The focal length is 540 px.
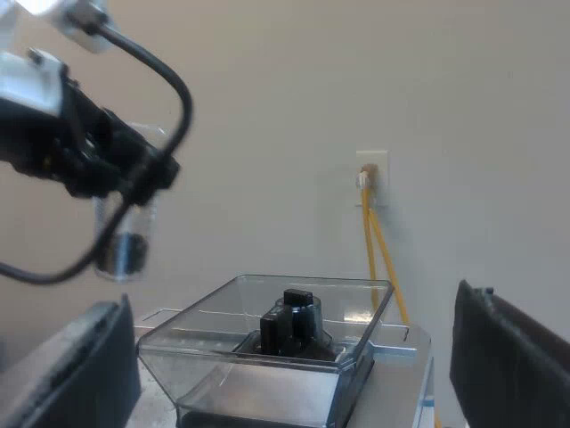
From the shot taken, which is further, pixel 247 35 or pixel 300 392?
pixel 247 35

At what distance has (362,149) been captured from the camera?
1099 millimetres

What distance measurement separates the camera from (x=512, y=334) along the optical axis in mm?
89

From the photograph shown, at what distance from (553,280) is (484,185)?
21.7cm

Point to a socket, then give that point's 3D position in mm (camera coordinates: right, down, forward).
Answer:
(371,169), at (160, -109, 1098)

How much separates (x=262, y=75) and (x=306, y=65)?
0.10m

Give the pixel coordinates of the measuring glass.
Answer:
[124,236]

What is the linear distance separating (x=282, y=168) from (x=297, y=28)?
0.28 meters

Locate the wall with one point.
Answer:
(267, 107)

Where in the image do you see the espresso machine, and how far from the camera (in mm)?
[396, 341], 439 mm

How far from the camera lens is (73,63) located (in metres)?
1.28

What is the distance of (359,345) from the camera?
308mm

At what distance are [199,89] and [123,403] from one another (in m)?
1.16

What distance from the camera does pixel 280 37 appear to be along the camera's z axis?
111.4cm

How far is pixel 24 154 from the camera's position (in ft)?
1.10

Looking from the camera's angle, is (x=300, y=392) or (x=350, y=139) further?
(x=350, y=139)

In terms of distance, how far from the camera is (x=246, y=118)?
117.0cm

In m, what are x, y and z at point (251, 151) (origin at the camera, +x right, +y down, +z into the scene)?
(-0.090, -0.158, 1.180)

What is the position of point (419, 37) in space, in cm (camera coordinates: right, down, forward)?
(23.8, -35.0, 102.8)

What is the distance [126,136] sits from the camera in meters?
0.36

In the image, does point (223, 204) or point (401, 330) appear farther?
point (223, 204)

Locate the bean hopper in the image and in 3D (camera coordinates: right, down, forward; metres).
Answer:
(361, 308), at (0.053, 0.066, 0.424)
